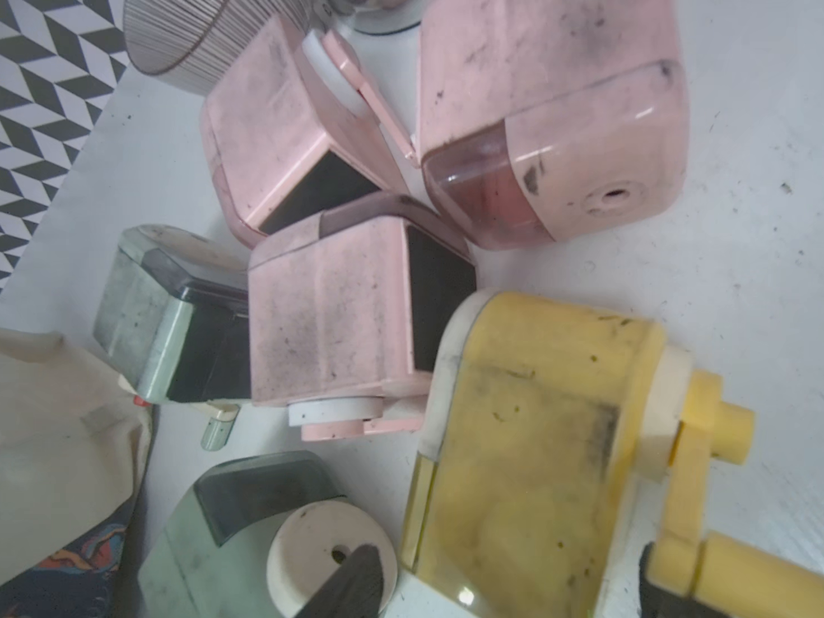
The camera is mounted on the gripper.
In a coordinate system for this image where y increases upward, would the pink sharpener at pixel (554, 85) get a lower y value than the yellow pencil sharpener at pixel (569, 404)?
no
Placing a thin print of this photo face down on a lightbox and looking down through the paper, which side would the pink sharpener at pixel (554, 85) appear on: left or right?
left
